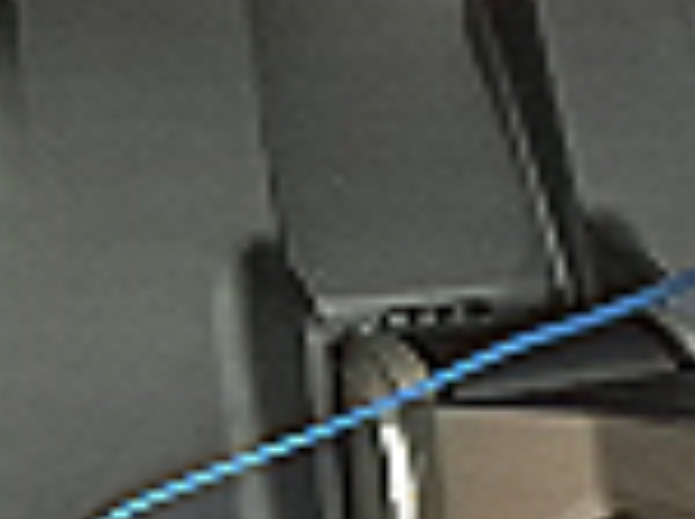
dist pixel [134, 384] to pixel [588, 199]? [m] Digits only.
0.290
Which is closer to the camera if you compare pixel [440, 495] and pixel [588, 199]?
pixel [440, 495]
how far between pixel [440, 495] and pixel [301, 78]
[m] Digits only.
0.258
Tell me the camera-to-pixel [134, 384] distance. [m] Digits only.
0.392
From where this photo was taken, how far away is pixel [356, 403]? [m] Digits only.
0.371
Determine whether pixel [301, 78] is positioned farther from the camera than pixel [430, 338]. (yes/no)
Yes.
